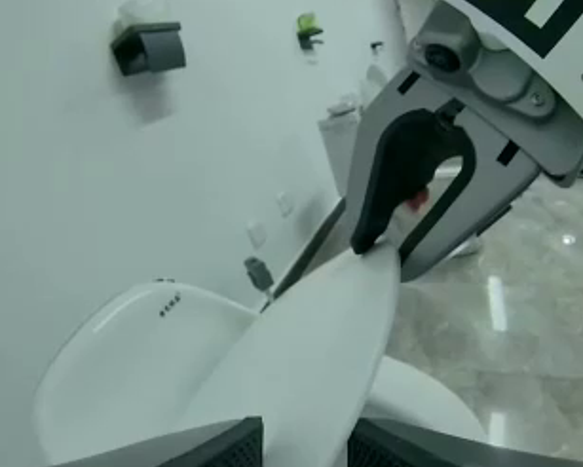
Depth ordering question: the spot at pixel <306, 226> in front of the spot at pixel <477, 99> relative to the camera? No.
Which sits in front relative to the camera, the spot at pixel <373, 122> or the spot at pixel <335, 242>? The spot at pixel <373, 122>.
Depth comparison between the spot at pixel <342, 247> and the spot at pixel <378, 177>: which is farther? The spot at pixel <342, 247>.
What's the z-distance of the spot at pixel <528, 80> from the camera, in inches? 3.8 inches.
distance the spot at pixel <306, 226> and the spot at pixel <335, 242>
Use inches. 8.1 inches.
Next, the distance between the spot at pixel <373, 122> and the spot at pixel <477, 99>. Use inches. 2.5 inches.
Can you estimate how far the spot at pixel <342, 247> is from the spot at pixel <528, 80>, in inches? 57.5 inches.
